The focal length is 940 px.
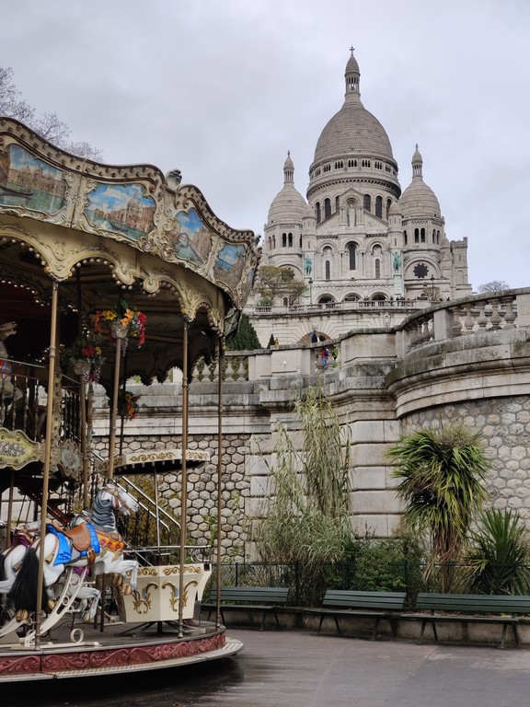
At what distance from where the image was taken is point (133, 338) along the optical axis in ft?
43.9

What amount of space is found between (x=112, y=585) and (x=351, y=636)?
4.11 meters

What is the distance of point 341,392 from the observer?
17.9 m

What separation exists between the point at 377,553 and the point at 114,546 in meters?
5.74

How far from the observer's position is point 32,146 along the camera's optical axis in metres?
9.77

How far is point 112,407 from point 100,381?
15.5ft

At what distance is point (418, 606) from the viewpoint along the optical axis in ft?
44.9

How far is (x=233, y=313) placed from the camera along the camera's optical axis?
13812 mm

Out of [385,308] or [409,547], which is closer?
[409,547]

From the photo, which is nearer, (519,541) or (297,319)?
(519,541)

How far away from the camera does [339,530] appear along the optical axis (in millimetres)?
15938

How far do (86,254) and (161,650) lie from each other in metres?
4.50

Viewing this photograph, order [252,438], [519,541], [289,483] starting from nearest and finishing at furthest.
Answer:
[519,541] → [289,483] → [252,438]

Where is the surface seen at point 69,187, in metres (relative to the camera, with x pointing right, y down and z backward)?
(-2.13, -1.81, -10.22)

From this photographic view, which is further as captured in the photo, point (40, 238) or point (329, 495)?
point (329, 495)

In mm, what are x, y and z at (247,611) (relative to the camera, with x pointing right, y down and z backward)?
(-290, 4399, -15992)

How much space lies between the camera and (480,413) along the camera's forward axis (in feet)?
50.4

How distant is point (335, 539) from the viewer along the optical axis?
15680mm

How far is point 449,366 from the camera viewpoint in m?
15.5

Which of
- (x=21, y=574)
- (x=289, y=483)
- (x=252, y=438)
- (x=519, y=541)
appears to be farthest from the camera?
(x=252, y=438)

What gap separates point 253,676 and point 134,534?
7632 millimetres

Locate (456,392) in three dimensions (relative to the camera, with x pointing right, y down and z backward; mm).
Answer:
(3188, 650, -15594)

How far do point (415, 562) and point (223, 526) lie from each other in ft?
19.5
